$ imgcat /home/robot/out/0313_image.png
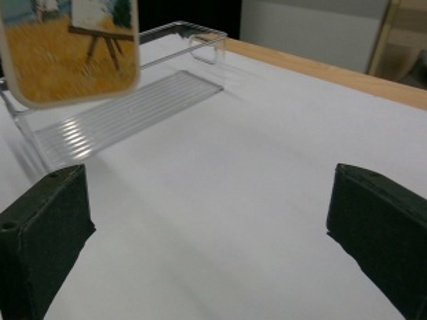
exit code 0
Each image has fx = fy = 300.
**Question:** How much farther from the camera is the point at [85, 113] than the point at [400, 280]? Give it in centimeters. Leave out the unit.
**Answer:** 20.9

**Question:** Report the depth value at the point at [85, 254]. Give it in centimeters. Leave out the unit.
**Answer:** 21.7

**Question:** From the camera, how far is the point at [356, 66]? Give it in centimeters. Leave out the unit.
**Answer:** 142.2

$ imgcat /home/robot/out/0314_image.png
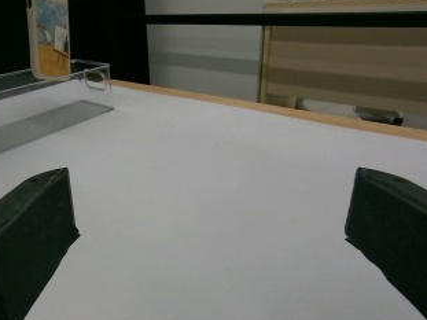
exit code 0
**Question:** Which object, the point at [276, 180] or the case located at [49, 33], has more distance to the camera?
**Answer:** case located at [49, 33]

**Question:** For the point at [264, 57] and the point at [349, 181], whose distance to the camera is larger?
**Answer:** point at [264, 57]

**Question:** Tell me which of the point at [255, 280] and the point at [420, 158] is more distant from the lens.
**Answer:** point at [420, 158]

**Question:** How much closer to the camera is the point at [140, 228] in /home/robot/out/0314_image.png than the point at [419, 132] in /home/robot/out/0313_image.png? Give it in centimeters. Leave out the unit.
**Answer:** 8.8

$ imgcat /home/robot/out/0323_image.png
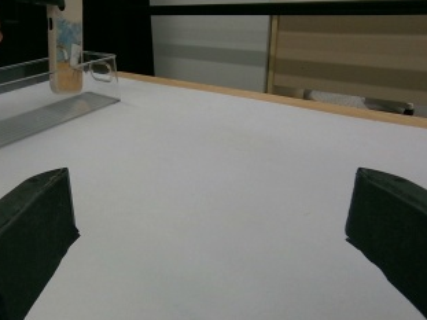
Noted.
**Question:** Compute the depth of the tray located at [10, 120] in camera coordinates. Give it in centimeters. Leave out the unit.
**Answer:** 34.2

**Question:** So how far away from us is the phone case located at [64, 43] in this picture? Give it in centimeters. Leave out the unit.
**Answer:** 42.7

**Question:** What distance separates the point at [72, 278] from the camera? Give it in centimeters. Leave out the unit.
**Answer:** 18.5

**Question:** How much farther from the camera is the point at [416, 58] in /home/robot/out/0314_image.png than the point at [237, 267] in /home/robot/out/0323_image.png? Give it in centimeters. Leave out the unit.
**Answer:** 102.2

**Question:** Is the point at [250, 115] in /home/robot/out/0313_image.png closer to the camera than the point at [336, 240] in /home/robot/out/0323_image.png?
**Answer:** no

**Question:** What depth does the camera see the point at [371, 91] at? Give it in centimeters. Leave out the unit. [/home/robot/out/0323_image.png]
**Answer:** 136.5

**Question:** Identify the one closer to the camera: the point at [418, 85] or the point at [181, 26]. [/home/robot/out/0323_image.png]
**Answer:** point at [418, 85]

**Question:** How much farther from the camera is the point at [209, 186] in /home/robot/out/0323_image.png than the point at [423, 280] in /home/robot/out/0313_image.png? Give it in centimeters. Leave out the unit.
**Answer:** 20.2

